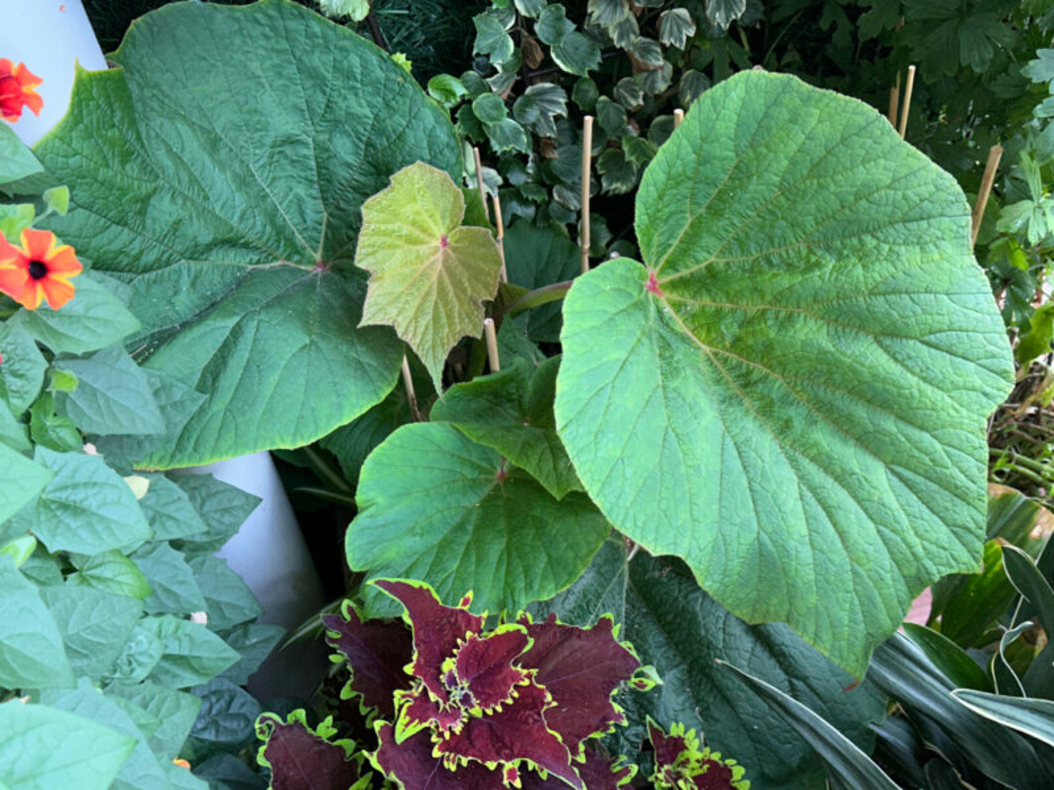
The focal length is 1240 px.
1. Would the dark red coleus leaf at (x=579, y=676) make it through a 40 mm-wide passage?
no
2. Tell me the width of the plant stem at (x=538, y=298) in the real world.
The true width of the plant stem at (x=538, y=298) is 12 mm.
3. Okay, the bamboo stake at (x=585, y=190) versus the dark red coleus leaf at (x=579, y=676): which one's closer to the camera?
Between the dark red coleus leaf at (x=579, y=676) and the bamboo stake at (x=585, y=190), the nearer to the camera turns out to be the dark red coleus leaf.
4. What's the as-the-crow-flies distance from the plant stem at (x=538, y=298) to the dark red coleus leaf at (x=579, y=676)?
The dark red coleus leaf at (x=579, y=676) lies at a distance from the plant stem at (x=538, y=298) of about 272 mm.
